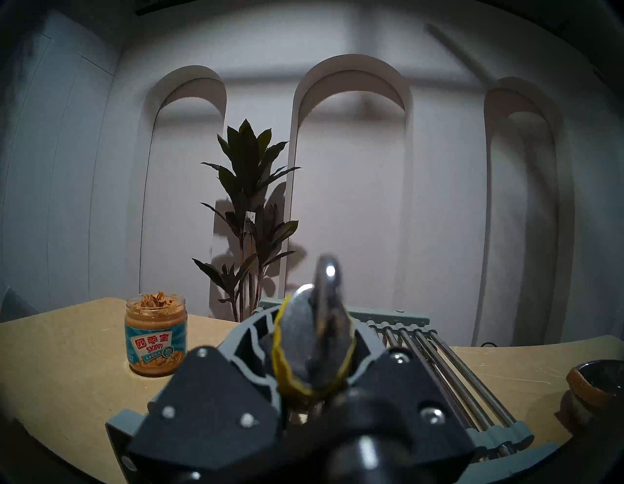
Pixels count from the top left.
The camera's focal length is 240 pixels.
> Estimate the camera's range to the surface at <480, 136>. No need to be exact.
1.38 metres
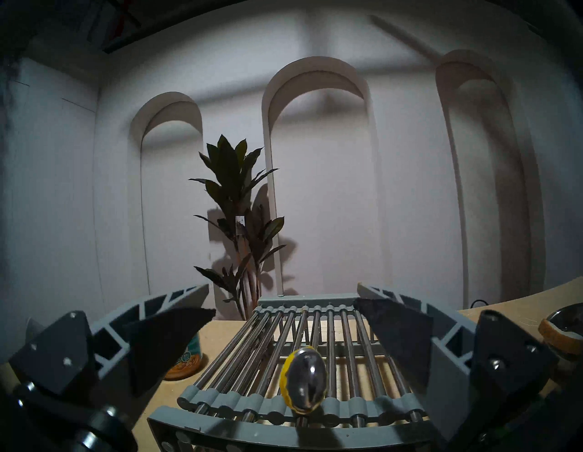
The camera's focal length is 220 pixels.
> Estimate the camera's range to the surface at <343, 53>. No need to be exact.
1.49 metres
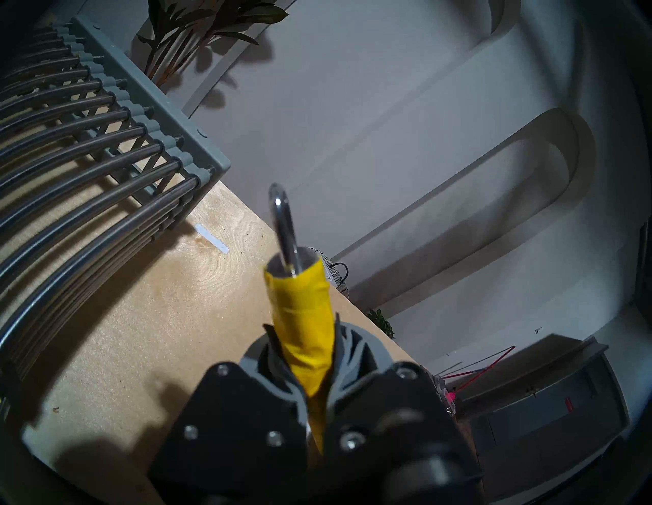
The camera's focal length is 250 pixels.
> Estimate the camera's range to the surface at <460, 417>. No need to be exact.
3.07 metres
